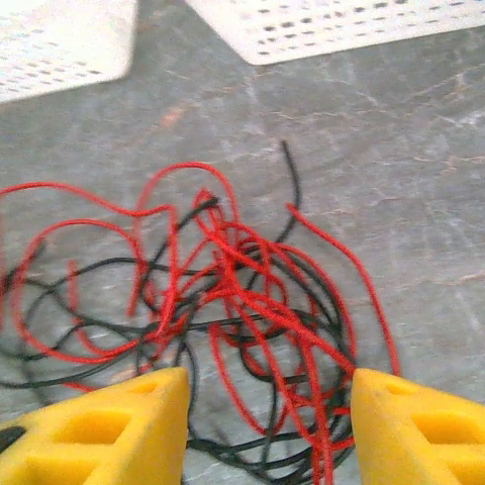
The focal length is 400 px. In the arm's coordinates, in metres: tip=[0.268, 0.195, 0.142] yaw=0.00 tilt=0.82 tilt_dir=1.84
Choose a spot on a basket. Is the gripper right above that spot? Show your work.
Basket: at (268, 30)
Going straight down, the gripper lands at: (337, 378)
Error right in the image ≈ -0.024 m
Error up in the image ≈ 0.195 m
Image right, in the arm's axes = (cos(yaw), sin(yaw)) = (cos(0.00), sin(0.00)) = (1.000, 0.000)
Image up, in the arm's axes = (-sin(yaw), cos(yaw)) = (0.000, 1.000)
Move = error right × image right + error up × image up = -0.024 × (1.000, 0.000) + 0.195 × (0.000, 1.000) = (-0.024, 0.195) m
New position = tip + move = (0.268, 0.195) + (-0.024, 0.195) = (0.244, 0.390) m
Distance to move = √((-0.024)² + 0.195²) = 0.196 m
Lined up (within 0.02 m)? 0.196 ≥ 0.02, so no
